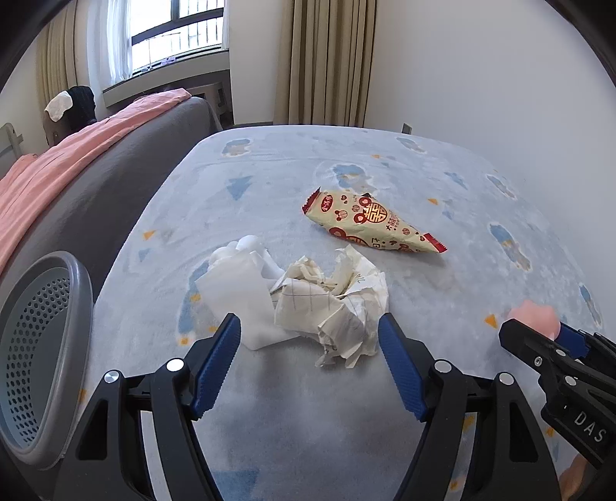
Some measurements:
1. Answer false or true: the crumpled paper ball is to the right of the white tissue. Format: JSON
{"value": "true"}
2. If the camera focused exactly on the cream-and-red snack wrapper, would the crumpled paper ball be blurred because it lies behind the focus or in front of the focus? Format: JSON
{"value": "in front of the focus"}
3. When painting this scene from back to front, would the crumpled paper ball be painted before the cream-and-red snack wrapper? Format: JSON
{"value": "no"}
4. A lid slides in horizontally and hides the crumpled paper ball only after hiding the white tissue. From which side of the image does it enter: right or left? Format: JSON
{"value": "left"}
